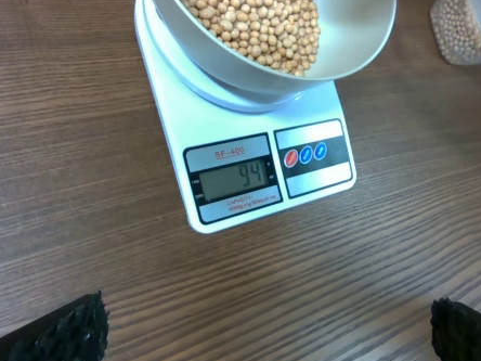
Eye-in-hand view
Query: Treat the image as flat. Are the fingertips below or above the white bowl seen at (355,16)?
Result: In the image, the fingertips are below the white bowl seen at (355,16).
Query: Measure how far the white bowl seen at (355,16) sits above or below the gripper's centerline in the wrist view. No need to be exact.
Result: Shift 0.07m up to line up.
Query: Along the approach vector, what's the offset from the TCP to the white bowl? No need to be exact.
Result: Estimated 0.22m.
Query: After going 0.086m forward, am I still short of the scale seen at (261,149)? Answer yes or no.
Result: yes
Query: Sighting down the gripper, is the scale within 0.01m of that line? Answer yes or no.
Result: no
